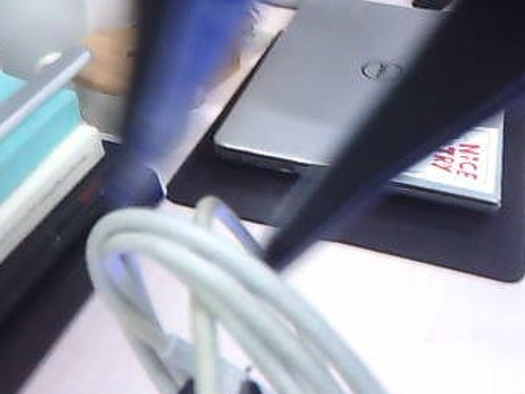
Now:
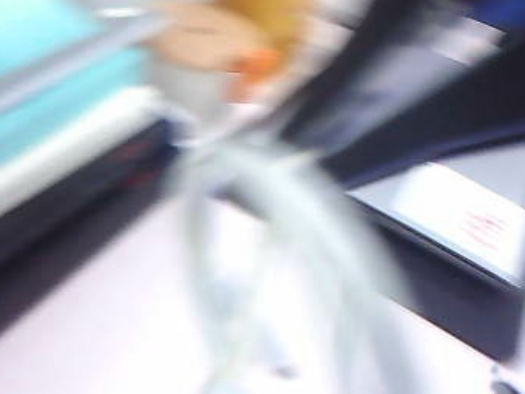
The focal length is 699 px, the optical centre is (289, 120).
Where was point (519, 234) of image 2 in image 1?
[493, 154]
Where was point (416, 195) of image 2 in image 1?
hidden
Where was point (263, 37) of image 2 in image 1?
hidden
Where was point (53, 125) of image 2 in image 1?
[3, 187]
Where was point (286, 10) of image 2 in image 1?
hidden
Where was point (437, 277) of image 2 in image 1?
[425, 218]
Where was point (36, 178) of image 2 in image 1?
[1, 242]
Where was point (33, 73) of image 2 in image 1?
out of view
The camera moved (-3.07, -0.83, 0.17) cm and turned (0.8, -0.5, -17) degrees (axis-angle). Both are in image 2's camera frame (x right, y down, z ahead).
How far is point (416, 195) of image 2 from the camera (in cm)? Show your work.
In image 1: hidden, so can't triangulate
Estimated depth ≈ 56.8 cm
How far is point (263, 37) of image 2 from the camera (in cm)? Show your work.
In image 1: hidden, so can't triangulate
Estimated depth ≈ 63.3 cm
